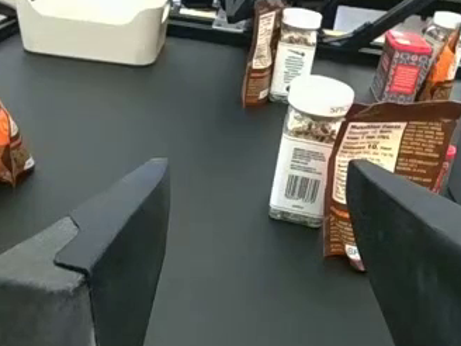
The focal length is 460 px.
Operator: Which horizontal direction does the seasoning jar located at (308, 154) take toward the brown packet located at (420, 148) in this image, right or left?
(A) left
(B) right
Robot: B
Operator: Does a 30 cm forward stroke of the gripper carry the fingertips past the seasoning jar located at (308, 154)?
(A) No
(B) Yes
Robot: B
